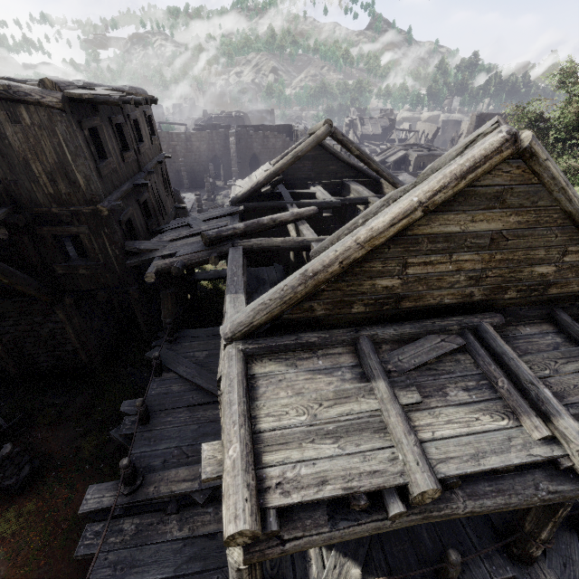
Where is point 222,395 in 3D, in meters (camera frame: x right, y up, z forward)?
(-0.99, -1.56, 4.26)

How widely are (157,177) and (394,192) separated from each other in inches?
502

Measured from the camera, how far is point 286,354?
4828 millimetres

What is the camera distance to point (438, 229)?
452 centimetres

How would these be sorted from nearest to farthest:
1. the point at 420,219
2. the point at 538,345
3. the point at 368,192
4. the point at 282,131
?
1. the point at 420,219
2. the point at 538,345
3. the point at 368,192
4. the point at 282,131

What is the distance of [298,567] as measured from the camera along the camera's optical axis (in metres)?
4.80

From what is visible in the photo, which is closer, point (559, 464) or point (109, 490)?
point (559, 464)

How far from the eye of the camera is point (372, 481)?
3.54m

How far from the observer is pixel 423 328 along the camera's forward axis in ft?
16.9

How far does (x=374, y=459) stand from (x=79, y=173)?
9544 millimetres

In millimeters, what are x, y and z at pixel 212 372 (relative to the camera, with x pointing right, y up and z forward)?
(-2259, -2417, 8453)

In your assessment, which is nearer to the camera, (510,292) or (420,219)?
(420,219)

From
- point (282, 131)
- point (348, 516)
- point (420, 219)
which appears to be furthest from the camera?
point (282, 131)

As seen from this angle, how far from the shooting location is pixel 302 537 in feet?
11.2

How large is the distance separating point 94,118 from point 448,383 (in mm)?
11197

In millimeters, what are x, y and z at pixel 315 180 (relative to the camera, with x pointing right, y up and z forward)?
(1547, 6543, 17375)

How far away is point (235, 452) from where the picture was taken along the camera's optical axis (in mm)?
3574

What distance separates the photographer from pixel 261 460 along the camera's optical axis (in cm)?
368

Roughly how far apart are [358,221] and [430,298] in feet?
7.37

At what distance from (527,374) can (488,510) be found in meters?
2.03

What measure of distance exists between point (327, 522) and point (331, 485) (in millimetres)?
452

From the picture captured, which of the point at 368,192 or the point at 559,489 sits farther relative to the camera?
the point at 368,192

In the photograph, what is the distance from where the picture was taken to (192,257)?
8609 mm
